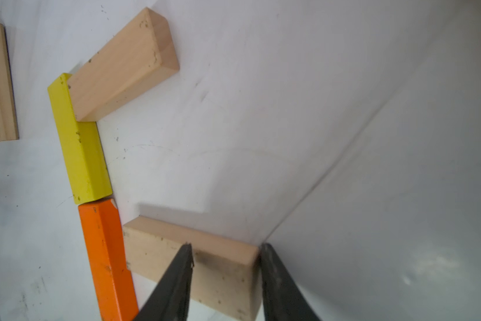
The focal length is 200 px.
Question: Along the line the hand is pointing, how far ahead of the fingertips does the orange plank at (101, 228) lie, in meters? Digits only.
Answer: 0.035

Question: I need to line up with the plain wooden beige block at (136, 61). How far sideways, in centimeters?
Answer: left by 4.8

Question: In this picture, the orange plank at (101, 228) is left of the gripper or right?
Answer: left

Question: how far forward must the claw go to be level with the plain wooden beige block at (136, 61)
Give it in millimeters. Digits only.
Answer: 48

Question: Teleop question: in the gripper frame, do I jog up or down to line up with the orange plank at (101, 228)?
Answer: down

